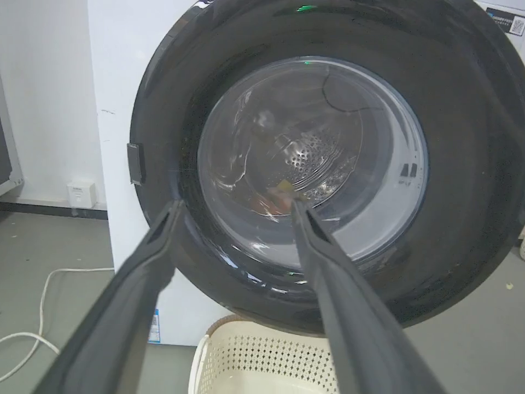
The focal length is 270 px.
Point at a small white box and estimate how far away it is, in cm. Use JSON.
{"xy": [81, 196], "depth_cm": 106.0}
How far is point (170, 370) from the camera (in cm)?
59.0
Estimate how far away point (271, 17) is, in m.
0.31
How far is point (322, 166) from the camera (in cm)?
46.8
